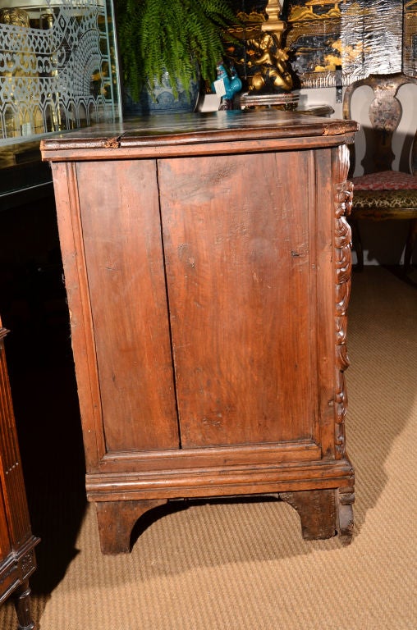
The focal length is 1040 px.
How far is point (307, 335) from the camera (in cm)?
243.9
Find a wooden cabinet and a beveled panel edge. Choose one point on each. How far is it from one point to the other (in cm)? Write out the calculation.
Wooden cabinet: pixel (209, 311), depth: about 242.2 cm
Beveled panel edge: pixel (211, 457), depth: about 249.5 cm
Gap across the image: about 35.0 cm
Depth gap = 249.5 - 242.2 = 7.3 cm
Straight-line distance = sqrt(gap across the image^2 + depth gap^2) = sqrt(35.0^2 + 7.3^2) = 35.8 cm
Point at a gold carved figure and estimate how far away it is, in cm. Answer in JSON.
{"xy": [269, 64], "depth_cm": 462.5}
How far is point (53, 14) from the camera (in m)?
3.118
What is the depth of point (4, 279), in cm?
344.9
